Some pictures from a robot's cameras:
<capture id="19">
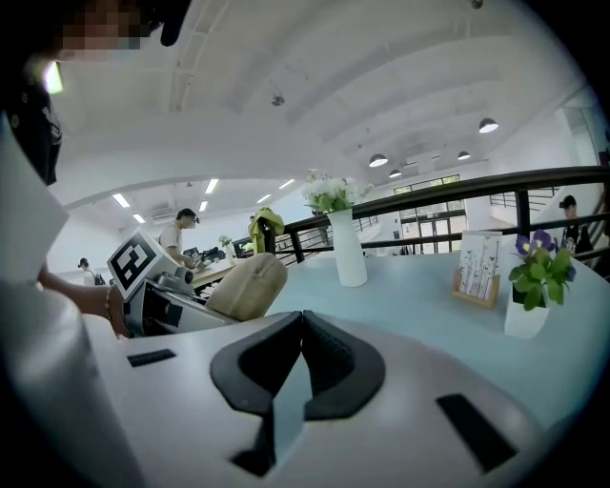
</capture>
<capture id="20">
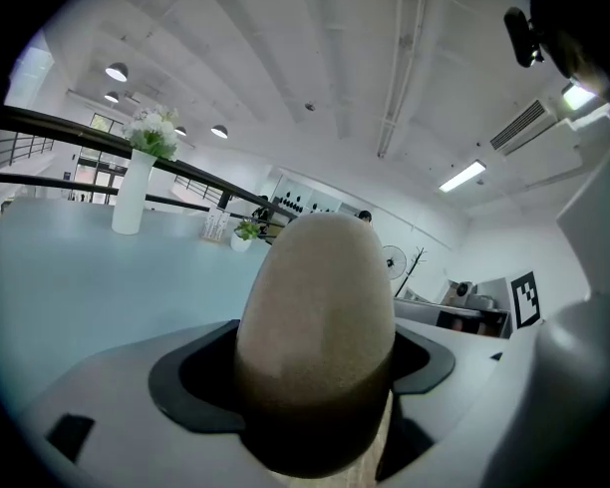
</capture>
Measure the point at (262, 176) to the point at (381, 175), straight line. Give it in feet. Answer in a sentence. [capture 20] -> I'd say 10.8 ft.
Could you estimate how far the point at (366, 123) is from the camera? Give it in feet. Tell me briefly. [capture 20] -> Somewhere near 8.5 ft.
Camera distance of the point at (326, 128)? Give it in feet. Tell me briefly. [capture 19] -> 10.7 ft.
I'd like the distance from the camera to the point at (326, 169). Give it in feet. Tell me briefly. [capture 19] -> 13.9 ft, roughly.
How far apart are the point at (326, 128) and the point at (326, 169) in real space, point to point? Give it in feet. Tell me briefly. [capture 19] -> About 4.1 ft apart.
